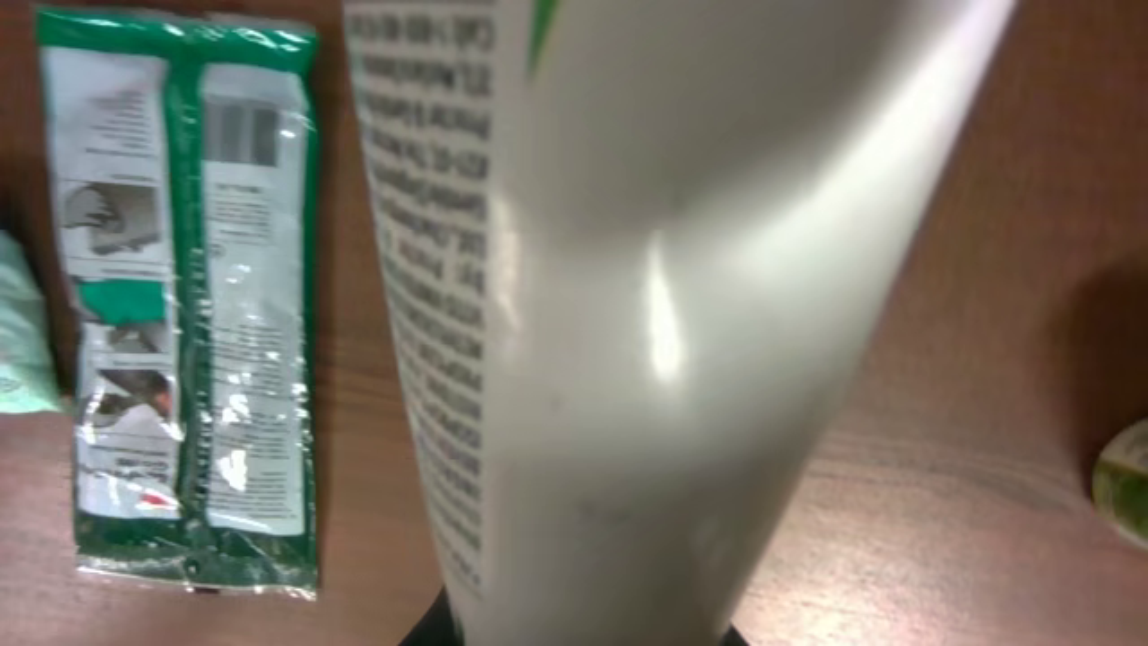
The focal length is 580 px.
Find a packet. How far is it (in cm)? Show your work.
Location: (182, 119)
Opposite edges: (72, 303), (309, 303)
Apparent size = 309 - 72 = 237 px
Physical size: about 12.5 cm
Distance = focal length * physical size / apparent size = 580 * 12.5 / 237 = 30.6 cm
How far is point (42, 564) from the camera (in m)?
0.348
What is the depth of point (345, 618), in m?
0.334
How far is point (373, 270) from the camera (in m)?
0.301
